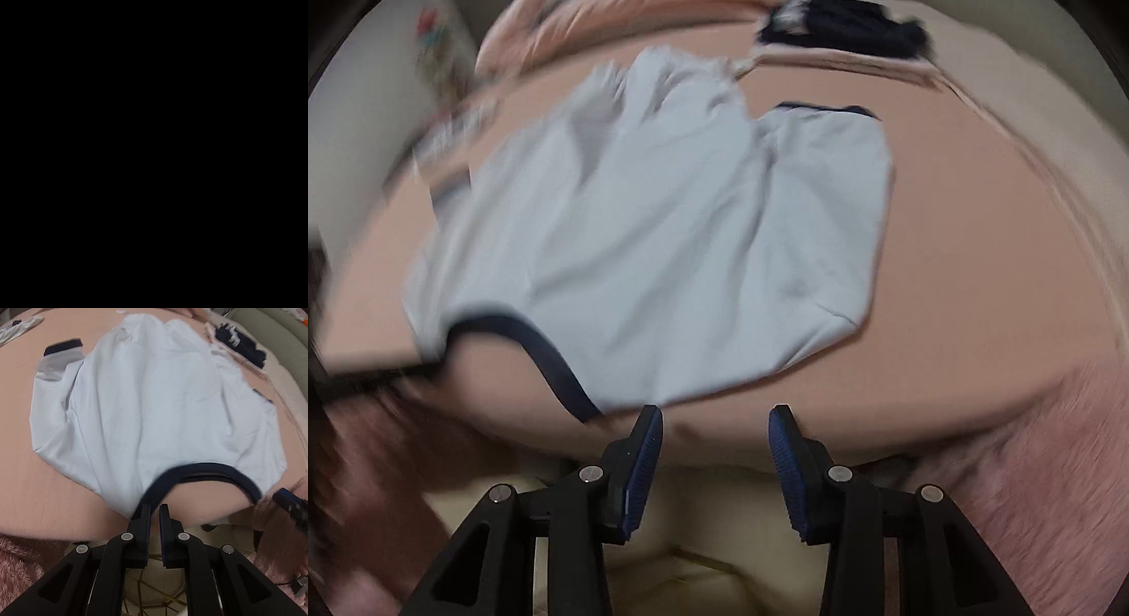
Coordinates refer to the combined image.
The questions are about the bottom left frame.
Checking the white shirt @ (151,407) against the point at (119,521), the farther from the camera turns out to be the white shirt @ (151,407).
The point at (156,382) is at a depth of 14.5 centimetres.
The photo places the navy collar @ (203,472) at a depth of 13.5 centimetres.
The distance from the camera to the point at (96,445) is 11.0 centimetres.
The point at (89,486) sits 11.1 centimetres from the camera.
A string stretched from the navy collar @ (203,472) to the white shirt @ (151,407) would measure 8.0 centimetres.
The vector from the point at (49,411) to the point at (107,398) has a length of 6.3 centimetres.
The point at (49,411) appears at a camera distance of 11.2 centimetres.
